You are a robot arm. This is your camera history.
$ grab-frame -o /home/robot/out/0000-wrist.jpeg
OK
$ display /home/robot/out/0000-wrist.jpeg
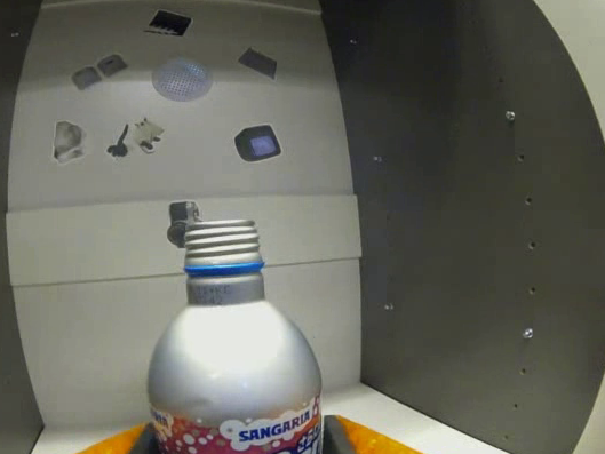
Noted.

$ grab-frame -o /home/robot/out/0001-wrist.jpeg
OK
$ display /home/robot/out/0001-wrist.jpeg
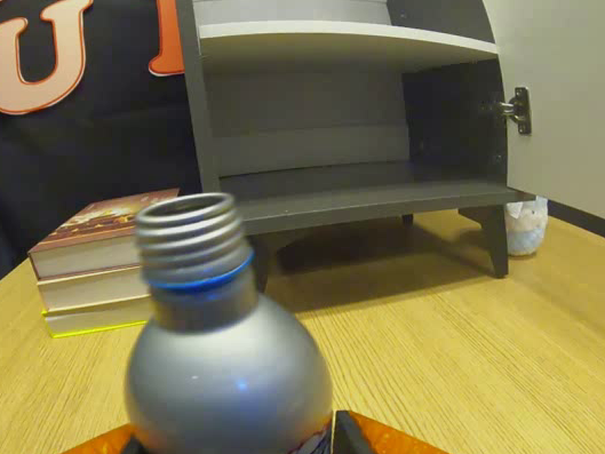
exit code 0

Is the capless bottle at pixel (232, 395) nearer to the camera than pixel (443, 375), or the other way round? The capless bottle at pixel (232, 395) is closer.
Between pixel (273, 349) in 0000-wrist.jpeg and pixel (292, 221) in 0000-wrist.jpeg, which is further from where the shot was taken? Pixel (292, 221) in 0000-wrist.jpeg is further.
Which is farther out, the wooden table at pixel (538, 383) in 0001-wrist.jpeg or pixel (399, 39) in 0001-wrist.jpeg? Pixel (399, 39) in 0001-wrist.jpeg lies farther out.
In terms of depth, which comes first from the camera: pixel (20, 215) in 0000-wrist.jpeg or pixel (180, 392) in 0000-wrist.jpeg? pixel (180, 392) in 0000-wrist.jpeg
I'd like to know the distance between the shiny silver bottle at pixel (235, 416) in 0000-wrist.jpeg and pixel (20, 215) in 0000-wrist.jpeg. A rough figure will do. Best guess: 12 inches.
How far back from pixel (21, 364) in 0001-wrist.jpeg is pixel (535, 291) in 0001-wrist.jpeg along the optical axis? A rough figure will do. Estimated 4 inches.
